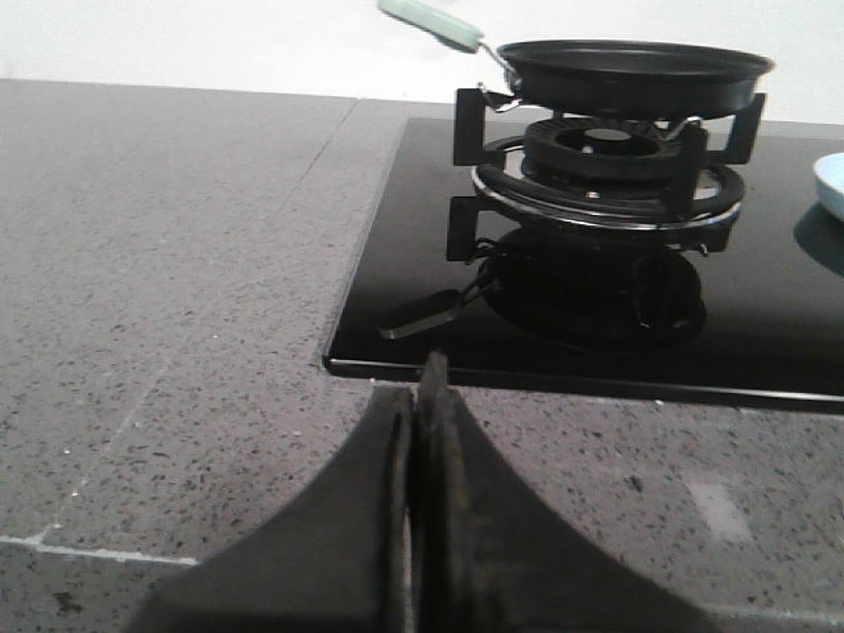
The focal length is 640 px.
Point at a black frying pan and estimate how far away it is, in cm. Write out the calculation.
Location: (602, 78)
Edge pixels: (508, 73), (753, 87)
Size in the image = sqrt((753 - 508)^2 + (87 - 73)^2) = 245 px
True size: about 13.4 cm
Depth = focal length * true size / size in the image = 640 * 13.4 / 245 = 35.0 cm
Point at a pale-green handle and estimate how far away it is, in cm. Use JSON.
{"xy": [470, 33], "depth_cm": 36.4}
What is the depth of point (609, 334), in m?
0.276
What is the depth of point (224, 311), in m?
0.287
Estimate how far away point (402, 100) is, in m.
0.705
